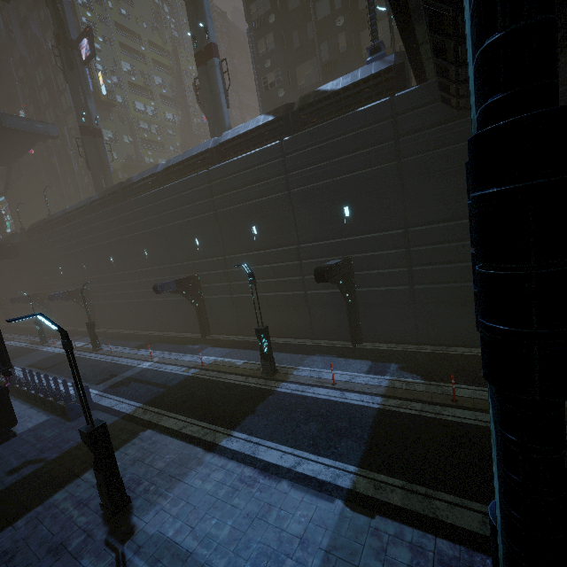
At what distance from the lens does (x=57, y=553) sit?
265 inches

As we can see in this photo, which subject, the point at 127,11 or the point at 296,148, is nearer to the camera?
the point at 296,148

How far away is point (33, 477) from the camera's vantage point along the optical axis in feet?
31.0

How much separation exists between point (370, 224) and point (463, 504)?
11520 millimetres

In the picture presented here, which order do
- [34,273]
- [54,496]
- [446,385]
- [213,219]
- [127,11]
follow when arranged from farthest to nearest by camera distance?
[127,11] > [34,273] > [213,219] > [446,385] > [54,496]

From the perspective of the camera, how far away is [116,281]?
92.6 ft

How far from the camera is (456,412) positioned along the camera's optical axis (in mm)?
9203

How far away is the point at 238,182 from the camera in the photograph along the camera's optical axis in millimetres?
18047

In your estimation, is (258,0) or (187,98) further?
(187,98)

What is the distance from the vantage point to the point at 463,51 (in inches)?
283

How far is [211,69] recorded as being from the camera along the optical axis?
2239 centimetres

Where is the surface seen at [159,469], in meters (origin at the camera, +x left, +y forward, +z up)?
(3.88, 8.90, -5.83)

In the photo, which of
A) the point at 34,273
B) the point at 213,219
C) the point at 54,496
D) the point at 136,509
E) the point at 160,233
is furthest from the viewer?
the point at 34,273

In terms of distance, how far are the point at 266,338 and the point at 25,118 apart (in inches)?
1818

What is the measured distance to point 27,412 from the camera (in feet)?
47.1

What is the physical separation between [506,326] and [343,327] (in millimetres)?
15641

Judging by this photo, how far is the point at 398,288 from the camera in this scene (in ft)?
47.2

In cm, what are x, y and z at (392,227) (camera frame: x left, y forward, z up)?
(-544, 1409, 280)

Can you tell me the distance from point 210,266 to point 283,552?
17.4 meters

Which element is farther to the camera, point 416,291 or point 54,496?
point 416,291

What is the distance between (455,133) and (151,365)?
20.3m

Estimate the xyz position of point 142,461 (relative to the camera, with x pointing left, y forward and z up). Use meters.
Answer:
(4.68, 9.39, -5.88)

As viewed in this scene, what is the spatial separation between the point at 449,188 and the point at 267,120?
10731 mm
